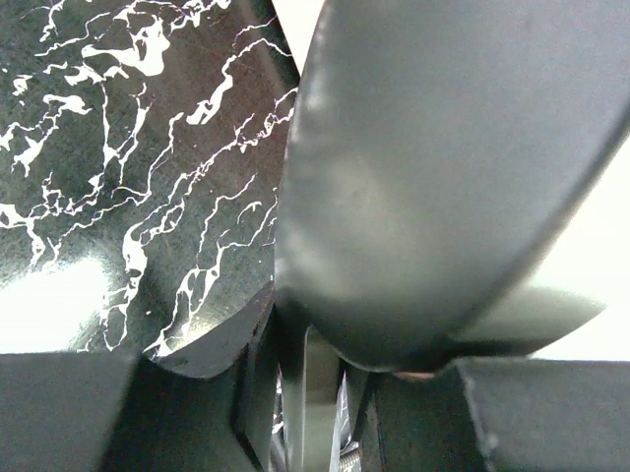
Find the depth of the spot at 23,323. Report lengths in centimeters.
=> 22.9cm
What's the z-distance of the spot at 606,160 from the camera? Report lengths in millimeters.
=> 38mm
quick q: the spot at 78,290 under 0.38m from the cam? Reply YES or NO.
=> YES
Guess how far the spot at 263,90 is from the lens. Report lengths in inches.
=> 12.6in
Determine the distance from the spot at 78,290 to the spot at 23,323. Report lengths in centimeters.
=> 3.3cm
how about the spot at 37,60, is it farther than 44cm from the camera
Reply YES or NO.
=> NO
